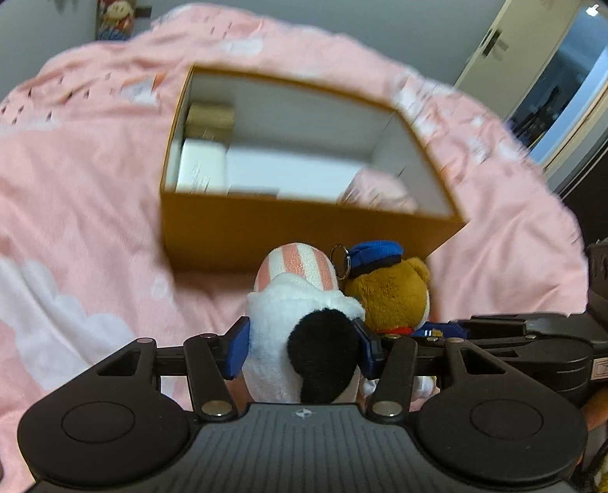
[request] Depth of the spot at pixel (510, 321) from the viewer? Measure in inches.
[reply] 6.6 in
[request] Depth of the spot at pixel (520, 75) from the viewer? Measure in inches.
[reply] 60.1 in
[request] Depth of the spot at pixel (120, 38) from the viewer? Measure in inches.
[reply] 48.6 in
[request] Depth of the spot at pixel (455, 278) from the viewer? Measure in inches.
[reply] 12.6 in
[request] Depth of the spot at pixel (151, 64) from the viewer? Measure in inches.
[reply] 14.2 in
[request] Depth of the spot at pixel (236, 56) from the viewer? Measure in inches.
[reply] 19.0 in
